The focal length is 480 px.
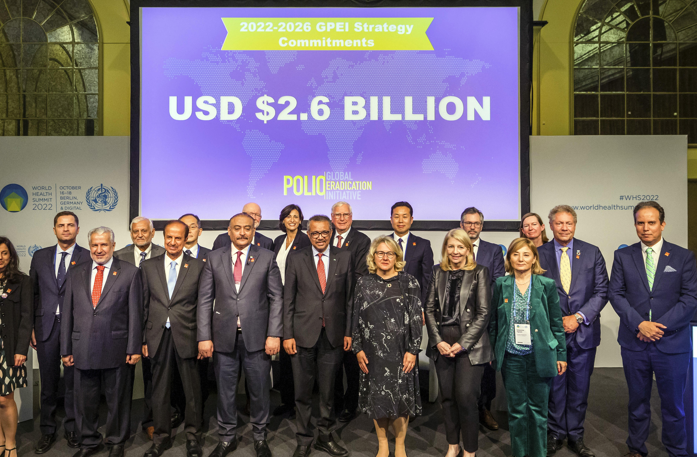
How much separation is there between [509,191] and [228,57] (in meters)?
3.35

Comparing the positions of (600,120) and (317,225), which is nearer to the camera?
(317,225)

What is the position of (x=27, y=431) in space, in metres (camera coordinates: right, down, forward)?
(-2.44, 1.55, 3.59)

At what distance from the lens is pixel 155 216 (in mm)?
5191

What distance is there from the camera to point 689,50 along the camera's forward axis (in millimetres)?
7014

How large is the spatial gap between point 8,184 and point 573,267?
600 cm

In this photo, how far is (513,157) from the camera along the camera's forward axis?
17.0 feet

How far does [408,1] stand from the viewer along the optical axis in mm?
5198

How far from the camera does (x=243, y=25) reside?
5206 mm

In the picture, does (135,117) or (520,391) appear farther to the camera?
(135,117)

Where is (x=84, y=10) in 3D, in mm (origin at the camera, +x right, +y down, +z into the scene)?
(-3805, -3153, 6929)

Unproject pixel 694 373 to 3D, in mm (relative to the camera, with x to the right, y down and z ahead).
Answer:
(2223, 933, 3113)

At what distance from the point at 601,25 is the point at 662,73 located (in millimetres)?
1111

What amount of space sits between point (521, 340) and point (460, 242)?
693 millimetres

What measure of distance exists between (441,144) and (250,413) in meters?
3.29

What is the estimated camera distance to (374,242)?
2.97 metres

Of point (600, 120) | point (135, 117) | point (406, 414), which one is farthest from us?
point (600, 120)

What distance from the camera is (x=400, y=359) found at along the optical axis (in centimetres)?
293

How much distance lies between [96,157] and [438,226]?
399cm

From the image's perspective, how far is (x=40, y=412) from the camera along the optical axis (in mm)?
3987

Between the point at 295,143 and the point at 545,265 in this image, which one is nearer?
the point at 545,265

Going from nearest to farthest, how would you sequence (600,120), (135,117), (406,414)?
(406,414)
(135,117)
(600,120)

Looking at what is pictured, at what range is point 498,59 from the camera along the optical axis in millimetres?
5218
